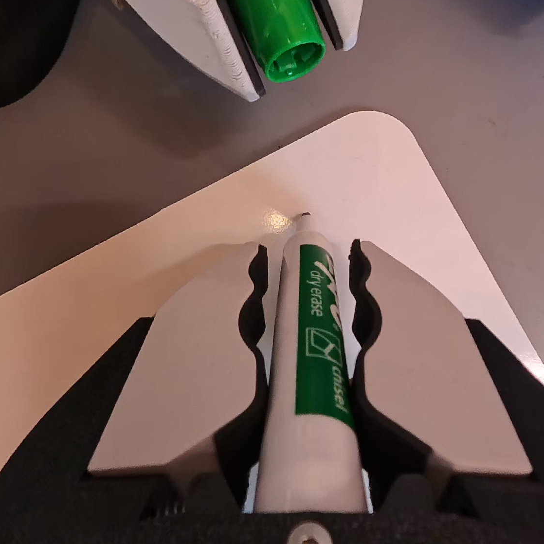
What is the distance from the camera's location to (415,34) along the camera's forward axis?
0.165 metres

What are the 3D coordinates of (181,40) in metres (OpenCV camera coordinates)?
(-0.021, -0.054, 0.095)

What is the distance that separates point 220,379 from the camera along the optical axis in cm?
7.9

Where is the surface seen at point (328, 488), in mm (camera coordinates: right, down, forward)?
(9, 34, 60)

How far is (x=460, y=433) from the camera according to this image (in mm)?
64

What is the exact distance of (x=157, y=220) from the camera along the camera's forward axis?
0.568 feet

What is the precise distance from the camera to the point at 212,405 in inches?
2.90

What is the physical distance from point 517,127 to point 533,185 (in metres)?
0.026

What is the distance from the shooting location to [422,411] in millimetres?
69

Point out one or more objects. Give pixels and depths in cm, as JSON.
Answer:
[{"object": "unmarked whiteboard", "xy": [424, 210], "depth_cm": 15.6}, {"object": "marker", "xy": [310, 362], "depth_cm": 7.9}]

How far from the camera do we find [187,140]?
176 millimetres

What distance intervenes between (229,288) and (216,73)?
0.174ft

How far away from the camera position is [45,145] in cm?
18.5
